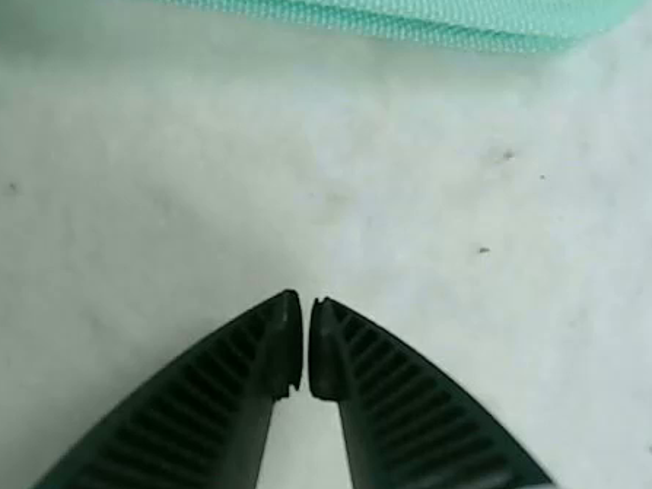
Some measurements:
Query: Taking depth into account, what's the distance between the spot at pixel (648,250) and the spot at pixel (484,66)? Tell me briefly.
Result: 61 millimetres
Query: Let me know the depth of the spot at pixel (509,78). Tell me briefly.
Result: Its depth is about 161 millimetres.
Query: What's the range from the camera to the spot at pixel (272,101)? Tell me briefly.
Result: Estimated at 158 millimetres.
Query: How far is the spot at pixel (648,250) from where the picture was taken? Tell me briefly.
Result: Depth: 159 millimetres.
